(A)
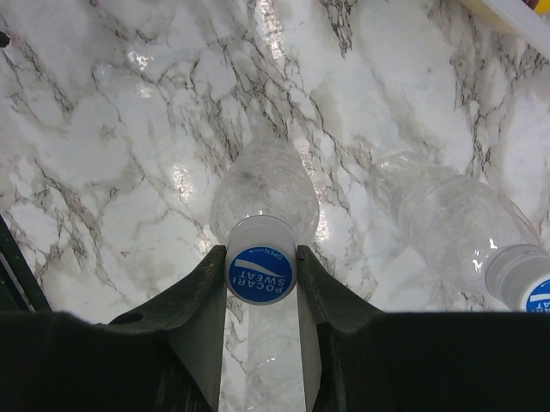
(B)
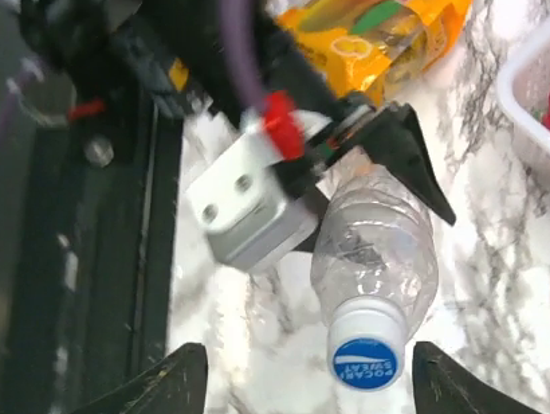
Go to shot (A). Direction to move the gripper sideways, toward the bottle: right.
